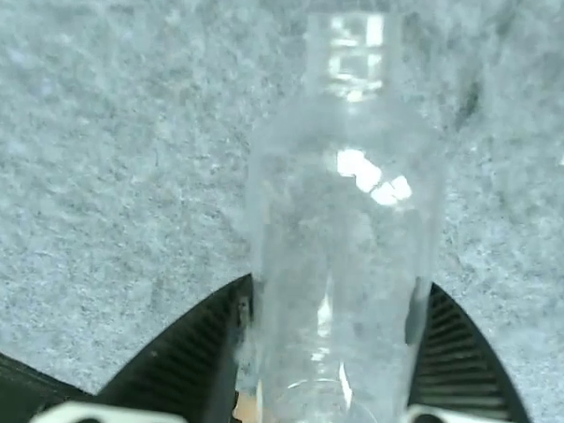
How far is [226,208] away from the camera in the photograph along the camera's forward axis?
160 millimetres

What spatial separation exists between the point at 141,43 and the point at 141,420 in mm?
110

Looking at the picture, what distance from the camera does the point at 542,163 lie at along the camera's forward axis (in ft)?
0.466

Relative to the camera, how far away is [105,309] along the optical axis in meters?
0.190

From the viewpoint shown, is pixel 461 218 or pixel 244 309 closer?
pixel 244 309

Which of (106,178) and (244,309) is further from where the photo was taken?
(106,178)

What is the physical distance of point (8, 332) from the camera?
20.0 centimetres

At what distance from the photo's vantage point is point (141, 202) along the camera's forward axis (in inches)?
6.39

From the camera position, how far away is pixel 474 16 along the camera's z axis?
123 millimetres

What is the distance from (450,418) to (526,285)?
11.5 cm

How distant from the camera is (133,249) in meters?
0.173

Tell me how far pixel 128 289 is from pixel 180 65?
0.323ft

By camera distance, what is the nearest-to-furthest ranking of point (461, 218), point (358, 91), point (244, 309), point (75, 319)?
point (244, 309), point (358, 91), point (461, 218), point (75, 319)

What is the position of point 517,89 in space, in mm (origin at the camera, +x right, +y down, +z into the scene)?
(75, -39, 131)

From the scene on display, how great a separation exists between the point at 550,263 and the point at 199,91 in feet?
0.481

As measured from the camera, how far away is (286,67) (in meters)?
0.135

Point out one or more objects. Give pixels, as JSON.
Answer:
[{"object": "clear uncapped bottle", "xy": [348, 219]}]

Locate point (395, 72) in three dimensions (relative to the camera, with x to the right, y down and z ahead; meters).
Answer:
(0.035, -0.043, 0.130)
